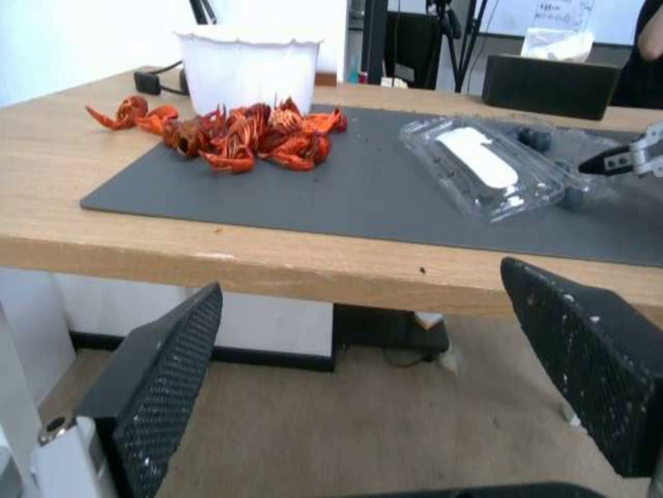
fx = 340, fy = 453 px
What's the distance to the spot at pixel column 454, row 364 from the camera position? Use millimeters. Approximately 1289 mm.
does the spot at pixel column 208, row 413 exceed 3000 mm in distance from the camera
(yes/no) No
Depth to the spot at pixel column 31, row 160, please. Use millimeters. Roughly 358 mm.
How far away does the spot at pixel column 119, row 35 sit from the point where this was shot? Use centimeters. Estimated at 83.6 cm.
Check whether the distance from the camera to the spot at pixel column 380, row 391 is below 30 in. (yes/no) No
